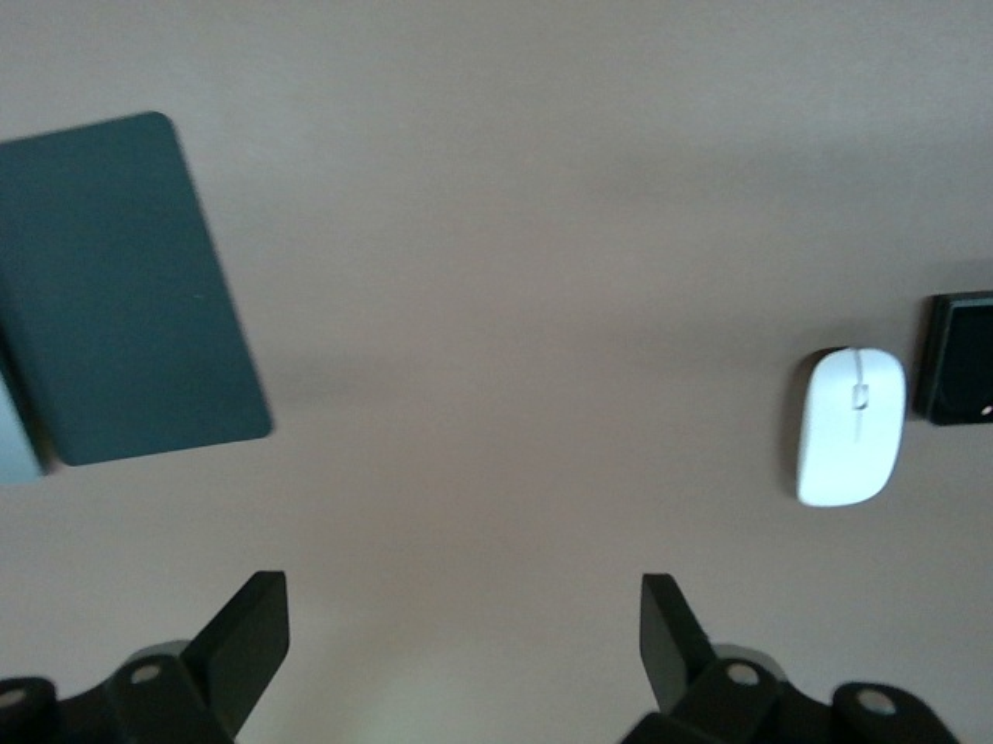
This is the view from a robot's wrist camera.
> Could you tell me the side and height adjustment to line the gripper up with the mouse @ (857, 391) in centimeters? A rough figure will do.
right: 23, then up: 4
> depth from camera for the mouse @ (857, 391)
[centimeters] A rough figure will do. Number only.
37
